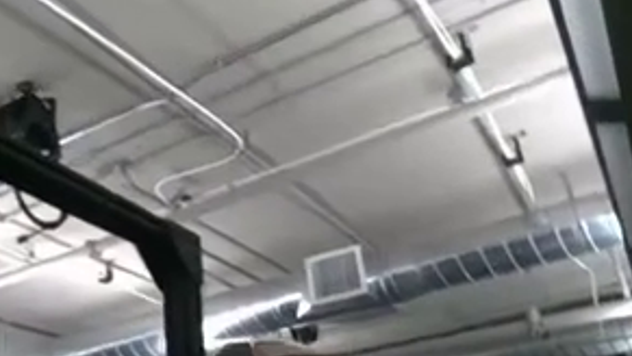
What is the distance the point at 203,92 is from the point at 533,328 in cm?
302.2

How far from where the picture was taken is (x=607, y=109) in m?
1.86

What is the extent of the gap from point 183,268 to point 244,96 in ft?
7.63

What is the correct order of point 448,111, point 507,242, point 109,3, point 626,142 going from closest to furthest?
point 626,142, point 109,3, point 448,111, point 507,242

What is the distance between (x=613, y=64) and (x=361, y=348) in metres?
3.78

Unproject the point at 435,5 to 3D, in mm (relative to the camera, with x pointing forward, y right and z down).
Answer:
(2712, 406, -611)

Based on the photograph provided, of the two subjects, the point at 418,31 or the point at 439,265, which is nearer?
the point at 418,31

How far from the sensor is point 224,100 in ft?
9.88

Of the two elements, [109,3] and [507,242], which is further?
[507,242]

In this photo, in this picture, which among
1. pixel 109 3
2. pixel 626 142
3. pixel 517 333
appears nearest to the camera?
pixel 626 142

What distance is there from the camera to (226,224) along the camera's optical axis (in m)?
3.95

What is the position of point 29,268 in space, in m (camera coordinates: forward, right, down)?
(3.966, -1.718, 0.532)

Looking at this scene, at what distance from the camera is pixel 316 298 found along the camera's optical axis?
4.26 metres

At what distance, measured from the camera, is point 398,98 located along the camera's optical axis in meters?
3.18

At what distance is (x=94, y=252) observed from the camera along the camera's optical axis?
3898 mm

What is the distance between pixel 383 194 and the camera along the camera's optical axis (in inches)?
152.92

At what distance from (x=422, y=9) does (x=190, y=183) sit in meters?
1.44

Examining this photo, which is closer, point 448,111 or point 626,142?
point 626,142

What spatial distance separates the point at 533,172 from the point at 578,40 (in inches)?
93.39

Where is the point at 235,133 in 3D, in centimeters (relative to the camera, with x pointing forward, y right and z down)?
(320.8, -37.4, -20.0)

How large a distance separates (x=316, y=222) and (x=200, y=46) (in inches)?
62.66

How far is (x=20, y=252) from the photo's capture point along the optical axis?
12.484ft

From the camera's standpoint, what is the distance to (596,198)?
4.03m
